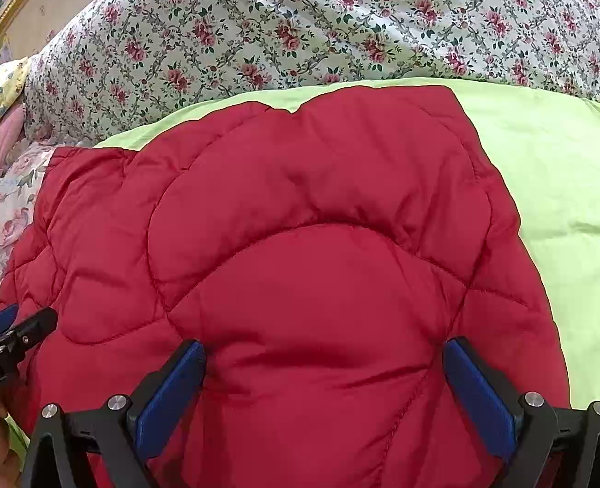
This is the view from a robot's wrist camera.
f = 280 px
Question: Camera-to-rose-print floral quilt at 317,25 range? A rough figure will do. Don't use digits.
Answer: thirty-six centimetres

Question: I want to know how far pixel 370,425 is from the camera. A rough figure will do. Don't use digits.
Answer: eight centimetres

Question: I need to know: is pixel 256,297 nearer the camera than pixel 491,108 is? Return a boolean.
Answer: true

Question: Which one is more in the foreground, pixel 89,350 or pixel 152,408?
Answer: pixel 152,408

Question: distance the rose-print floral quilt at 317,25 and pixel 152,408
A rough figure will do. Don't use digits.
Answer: fifty-one centimetres

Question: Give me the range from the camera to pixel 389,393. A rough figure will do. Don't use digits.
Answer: nine centimetres

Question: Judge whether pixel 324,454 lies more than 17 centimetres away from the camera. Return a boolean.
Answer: false

